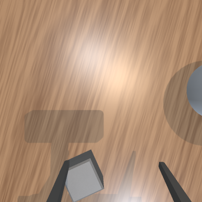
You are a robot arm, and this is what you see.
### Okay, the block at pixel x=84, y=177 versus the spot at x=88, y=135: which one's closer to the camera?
block at pixel x=84, y=177

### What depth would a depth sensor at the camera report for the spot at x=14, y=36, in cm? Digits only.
16

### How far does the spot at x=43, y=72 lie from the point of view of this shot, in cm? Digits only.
16

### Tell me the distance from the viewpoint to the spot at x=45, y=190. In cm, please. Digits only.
16

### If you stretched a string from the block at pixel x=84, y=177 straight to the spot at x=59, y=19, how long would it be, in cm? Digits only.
14

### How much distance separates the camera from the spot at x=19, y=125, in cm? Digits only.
16

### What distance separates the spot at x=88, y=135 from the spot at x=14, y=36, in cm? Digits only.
11

